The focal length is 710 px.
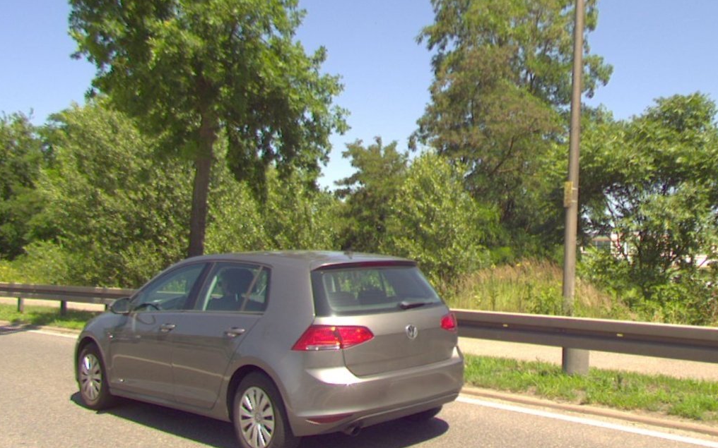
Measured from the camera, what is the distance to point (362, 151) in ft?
81.7

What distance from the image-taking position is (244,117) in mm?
11947

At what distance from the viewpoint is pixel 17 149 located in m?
46.8

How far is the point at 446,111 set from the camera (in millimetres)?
24356

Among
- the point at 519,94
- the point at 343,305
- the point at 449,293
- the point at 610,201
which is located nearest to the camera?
the point at 343,305

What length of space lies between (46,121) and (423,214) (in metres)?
27.7

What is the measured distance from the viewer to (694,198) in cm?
1454

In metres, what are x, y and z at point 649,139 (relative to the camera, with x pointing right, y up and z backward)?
(6.80, 1.94, -15.86)

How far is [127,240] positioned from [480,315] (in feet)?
71.9

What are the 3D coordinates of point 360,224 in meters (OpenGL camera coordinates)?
(0.14, -0.03, -24.45)

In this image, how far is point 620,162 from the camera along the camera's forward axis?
50.6ft

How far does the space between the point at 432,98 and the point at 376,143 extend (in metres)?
2.93

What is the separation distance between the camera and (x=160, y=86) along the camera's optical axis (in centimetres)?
1331

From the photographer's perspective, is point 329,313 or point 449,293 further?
point 449,293

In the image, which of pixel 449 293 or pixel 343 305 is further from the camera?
pixel 449 293

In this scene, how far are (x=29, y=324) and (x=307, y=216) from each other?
23.9 ft

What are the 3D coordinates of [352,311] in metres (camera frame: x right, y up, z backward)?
(-0.03, -0.53, -4.40)

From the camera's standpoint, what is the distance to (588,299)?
11.7m

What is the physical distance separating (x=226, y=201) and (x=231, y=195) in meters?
4.06

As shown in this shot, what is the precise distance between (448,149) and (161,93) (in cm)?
1507

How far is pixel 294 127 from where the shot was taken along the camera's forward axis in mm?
12560

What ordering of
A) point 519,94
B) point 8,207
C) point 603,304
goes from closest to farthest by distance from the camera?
point 603,304, point 519,94, point 8,207

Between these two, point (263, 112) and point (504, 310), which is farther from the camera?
point (263, 112)
